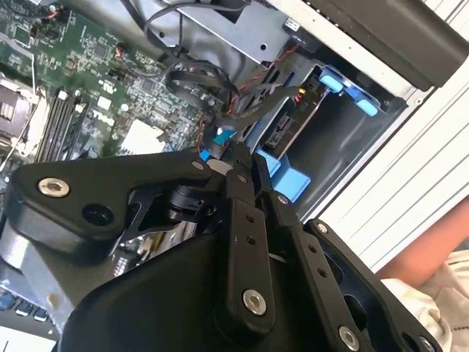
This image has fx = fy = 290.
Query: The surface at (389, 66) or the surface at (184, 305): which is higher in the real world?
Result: The surface at (184, 305) is higher.
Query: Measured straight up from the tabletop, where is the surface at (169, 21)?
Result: Its height is 0.0 cm.
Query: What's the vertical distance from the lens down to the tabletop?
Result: The camera is at 34.7 cm.
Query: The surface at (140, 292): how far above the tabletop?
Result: It's 30.4 cm up.
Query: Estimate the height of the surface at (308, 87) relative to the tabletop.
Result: Its height is 14.4 cm.
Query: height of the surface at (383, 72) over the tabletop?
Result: Its height is 16.4 cm.
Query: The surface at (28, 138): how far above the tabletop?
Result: It's 0.0 cm up.
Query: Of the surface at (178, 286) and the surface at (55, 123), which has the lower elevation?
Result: The surface at (55, 123) is lower.
